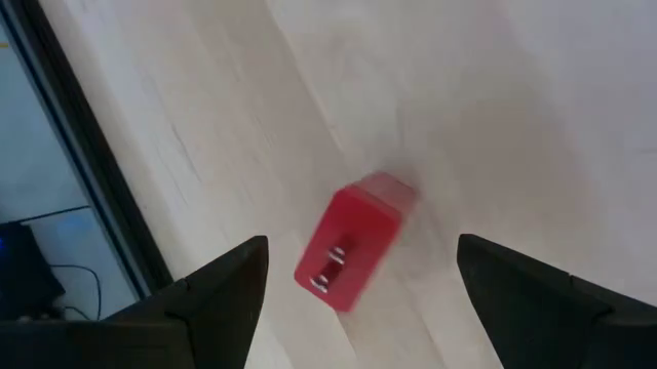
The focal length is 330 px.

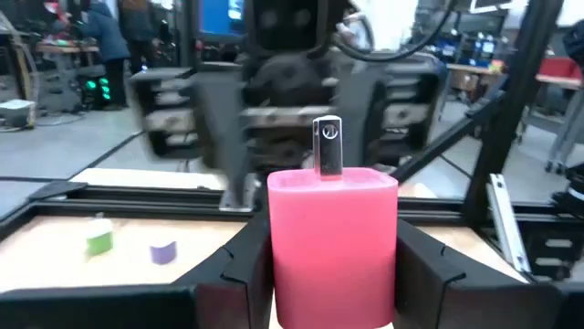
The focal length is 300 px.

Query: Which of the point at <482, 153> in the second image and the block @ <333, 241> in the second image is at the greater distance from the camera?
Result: The farther one is the point at <482, 153> in the second image.
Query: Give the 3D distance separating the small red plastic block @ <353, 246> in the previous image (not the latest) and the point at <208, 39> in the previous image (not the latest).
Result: It comes to 150 millimetres.
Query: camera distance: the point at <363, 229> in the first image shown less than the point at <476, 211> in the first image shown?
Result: Yes
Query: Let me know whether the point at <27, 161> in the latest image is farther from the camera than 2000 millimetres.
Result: Yes
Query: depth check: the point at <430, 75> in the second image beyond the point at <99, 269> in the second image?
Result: No
